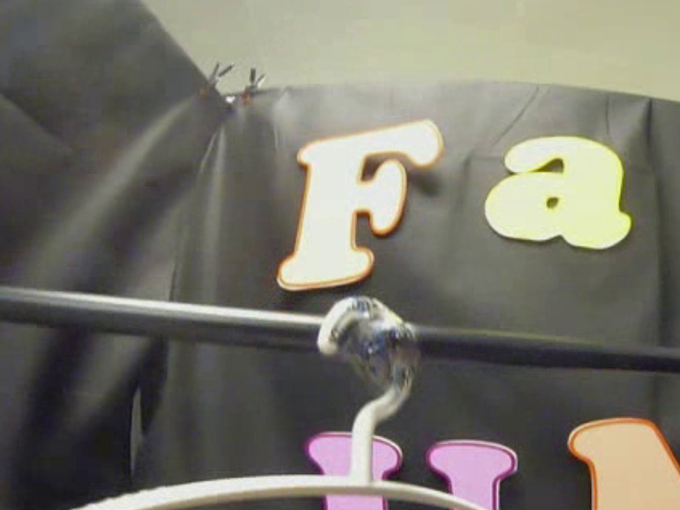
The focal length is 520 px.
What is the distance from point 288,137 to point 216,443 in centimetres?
56.9

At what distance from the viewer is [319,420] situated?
651 millimetres

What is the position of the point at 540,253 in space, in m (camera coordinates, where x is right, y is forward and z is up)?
(0.272, 0.663, 0.005)

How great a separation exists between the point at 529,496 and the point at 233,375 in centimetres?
44.8

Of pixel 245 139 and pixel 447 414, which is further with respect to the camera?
pixel 245 139

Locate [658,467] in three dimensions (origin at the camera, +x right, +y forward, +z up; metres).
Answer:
(0.351, 0.457, -0.280)

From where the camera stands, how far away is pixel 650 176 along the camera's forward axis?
697mm

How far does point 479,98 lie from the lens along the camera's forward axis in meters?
0.854

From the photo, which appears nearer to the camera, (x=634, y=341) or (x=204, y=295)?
(x=634, y=341)

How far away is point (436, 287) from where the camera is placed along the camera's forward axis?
0.678m

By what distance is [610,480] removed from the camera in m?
0.468

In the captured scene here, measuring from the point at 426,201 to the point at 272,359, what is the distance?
334 mm

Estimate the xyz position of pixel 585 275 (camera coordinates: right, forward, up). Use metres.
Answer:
(0.326, 0.628, -0.028)

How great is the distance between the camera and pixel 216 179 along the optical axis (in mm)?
918

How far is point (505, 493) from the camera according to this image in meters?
0.513

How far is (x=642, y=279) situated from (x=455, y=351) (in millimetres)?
531

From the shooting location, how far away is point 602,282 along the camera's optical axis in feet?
2.024

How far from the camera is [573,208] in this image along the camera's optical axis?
0.683 m

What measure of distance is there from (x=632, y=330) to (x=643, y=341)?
0.023 meters

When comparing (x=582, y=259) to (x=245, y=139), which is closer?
(x=582, y=259)

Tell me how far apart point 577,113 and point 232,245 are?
61.7 cm
